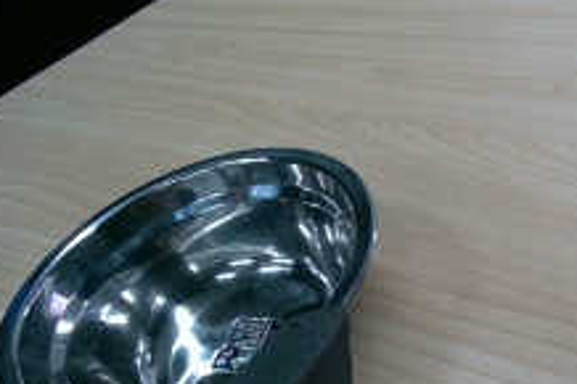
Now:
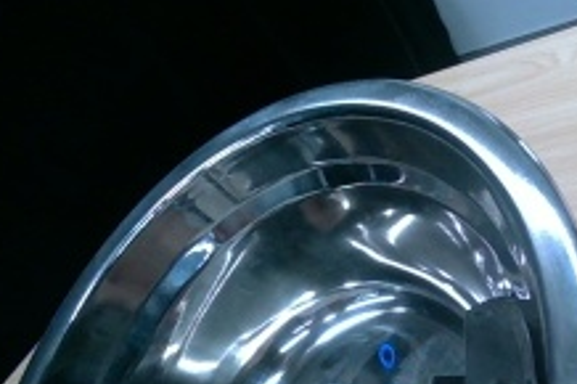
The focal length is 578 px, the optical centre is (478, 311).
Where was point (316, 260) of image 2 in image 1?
moved
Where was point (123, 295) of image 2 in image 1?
moved
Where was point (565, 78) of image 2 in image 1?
out of view
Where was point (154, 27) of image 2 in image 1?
out of view
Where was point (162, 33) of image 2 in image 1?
out of view
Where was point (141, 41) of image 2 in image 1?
out of view
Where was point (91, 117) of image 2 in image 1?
out of view
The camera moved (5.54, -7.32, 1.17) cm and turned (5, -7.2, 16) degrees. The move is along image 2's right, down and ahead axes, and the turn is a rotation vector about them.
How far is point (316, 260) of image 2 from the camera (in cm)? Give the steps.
In image 1: it moved, so can't triangulate
Depth: about 16.0 cm
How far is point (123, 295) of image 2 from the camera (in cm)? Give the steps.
In image 1: it moved, so can't triangulate
Depth: about 14.9 cm
